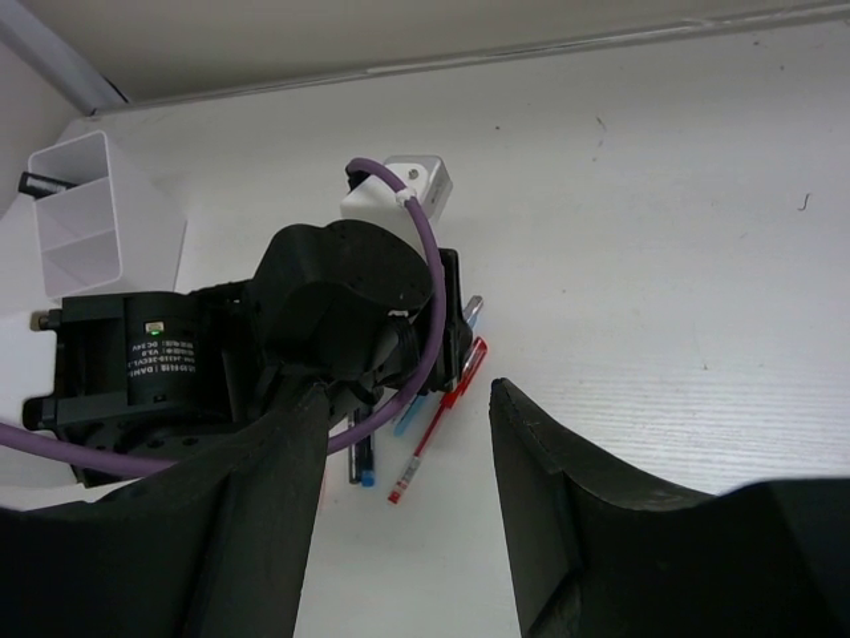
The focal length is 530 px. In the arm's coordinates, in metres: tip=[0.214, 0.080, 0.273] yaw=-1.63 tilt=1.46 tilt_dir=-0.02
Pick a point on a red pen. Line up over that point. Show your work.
Red pen: at (480, 346)
Where the gripper would land: (524, 549)
Error right in the picture ≈ -0.019 m
Error up in the picture ≈ 0.158 m
Picture right, in the arm's axes = (cos(yaw), sin(yaw)) = (cos(-1.63), sin(-1.63)) = (-0.059, -0.998)
Picture up, in the arm's axes = (-sin(yaw), cos(yaw)) = (0.998, -0.059)
Move = error right · picture right + error up · picture up = -0.019 · (-0.059, -0.998) + 0.158 · (0.998, -0.059) = (0.159, 0.010) m
Goal = tip + move = (0.214, 0.080) + (0.159, 0.010) = (0.373, 0.090) m
Distance to move = √(0.159² + 0.010²) = 0.159 m
Lined up before moving (within 0.02 m)? 0.159 ≥ 0.02, so no
